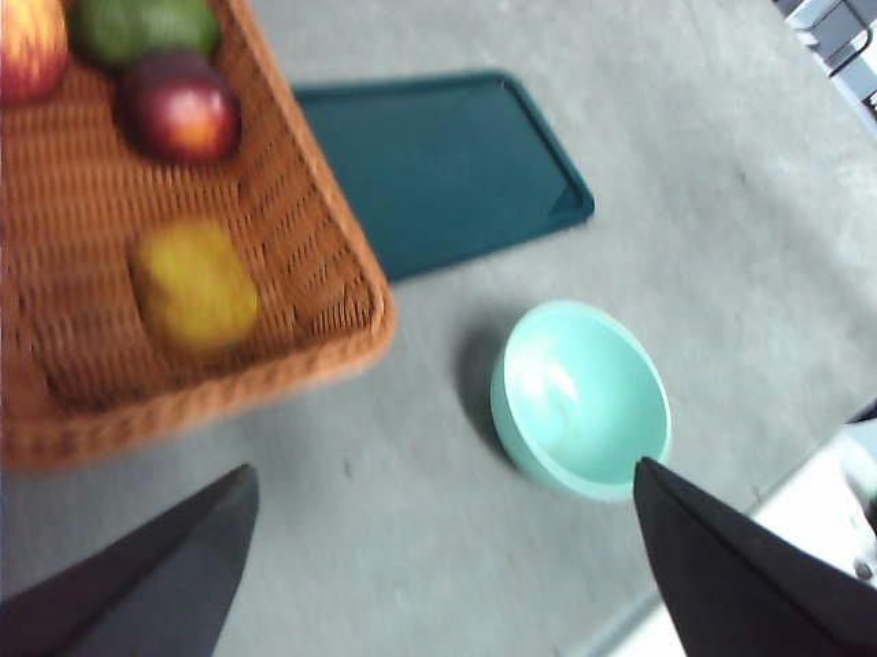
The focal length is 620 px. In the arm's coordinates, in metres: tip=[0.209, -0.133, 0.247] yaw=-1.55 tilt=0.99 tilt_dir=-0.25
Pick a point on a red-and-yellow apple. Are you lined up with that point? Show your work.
Red-and-yellow apple: pixel (28, 47)
Where the gripper would land if lowered straight down: (276, 631)
Error right in the image ≈ -0.175 m
Error up in the image ≈ 0.252 m
Image right, in the arm's axes = (cos(yaw), sin(yaw)) = (cos(-1.55), sin(-1.55)) = (0.021, -1.000)
Image up, in the arm's axes = (-sin(yaw), cos(yaw)) = (1.000, 0.021)
Move = error right × image right + error up × image up = -0.175 × (0.021, -1.000) + 0.252 × (1.000, 0.021) = (0.248, 0.180) m
Target = tip + move = (0.209, -0.133) + (0.248, 0.180) = (0.457, 0.047) m
Length of the move = √(0.248² + 0.180²) = 0.306 m
Lined up (within 0.02 m)? 0.306 ≥ 0.02, so no
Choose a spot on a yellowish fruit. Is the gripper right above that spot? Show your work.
Yellowish fruit: pixel (195, 286)
Where the gripper would land if lowered straight down: (276, 631)
Error right in the image ≈ -0.069 m
Error up in the image ≈ 0.140 m
Image right, in the arm's axes = (cos(yaw), sin(yaw)) = (cos(-1.55), sin(-1.55)) = (0.021, -1.000)
Image up, in the arm's axes = (-sin(yaw), cos(yaw)) = (1.000, 0.021)
Move = error right × image right + error up × image up = -0.069 × (0.021, -1.000) + 0.140 × (1.000, 0.021) = (0.139, 0.072) m
Target = tip + move = (0.209, -0.133) + (0.139, 0.072) = (0.348, -0.061) m
Length of the move = √(0.139² + 0.072²) = 0.157 m
Lined up (within 0.02 m)? 0.157 ≥ 0.02, so no
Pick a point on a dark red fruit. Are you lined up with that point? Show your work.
Dark red fruit: pixel (180, 111)
Where the gripper would land if lowered straight down: (276, 631)
Error right in the image ≈ -0.098 m
Error up in the image ≈ 0.241 m
Image right, in the arm's axes = (cos(yaw), sin(yaw)) = (cos(-1.55), sin(-1.55)) = (0.021, -1.000)
Image up, in the arm's axes = (-sin(yaw), cos(yaw)) = (1.000, 0.021)
Move = error right × image right + error up × image up = -0.098 × (0.021, -1.000) + 0.241 × (1.000, 0.021) = (0.239, 0.103) m
Target = tip + move = (0.209, -0.133) + (0.239, 0.103) = (0.448, -0.030) m
Length of the move = √(0.239² + 0.103²) = 0.260 m
Lined up (within 0.02 m)? 0.260 ≥ 0.02, so no
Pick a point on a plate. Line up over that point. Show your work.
Plate: pixel (436, 166)
Where the gripper would land if lowered straight down: (276, 631)
Error right in the image ≈ 0.071 m
Error up in the image ≈ 0.329 m
Image right, in the arm's axes = (cos(yaw), sin(yaw)) = (cos(-1.55), sin(-1.55)) = (0.021, -1.000)
Image up, in the arm's axes = (-sin(yaw), cos(yaw)) = (1.000, 0.021)
Move = error right × image right + error up × image up = 0.071 × (0.021, -1.000) + 0.329 × (1.000, 0.021) = (0.330, -0.064) m
Target = tip + move = (0.209, -0.133) + (0.330, -0.064) = (0.539, -0.197) m
Length of the move = √(0.330² + (-0.064)²) = 0.336 m
Lined up already (within 0.02 m)? 0.336 ≥ 0.02, so no
